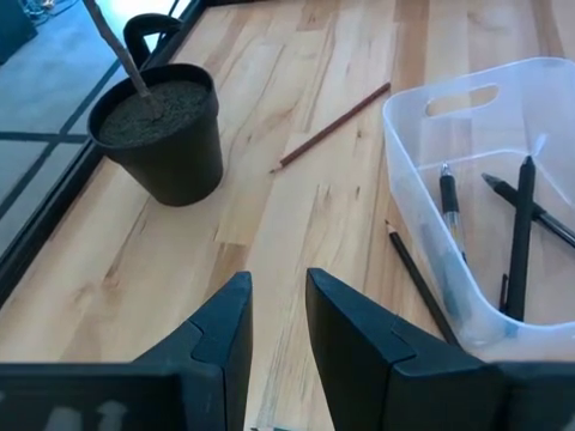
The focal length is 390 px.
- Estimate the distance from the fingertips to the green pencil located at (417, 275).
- The green pencil located at (417, 275) lies roughly 0.221 metres from the fingertips.
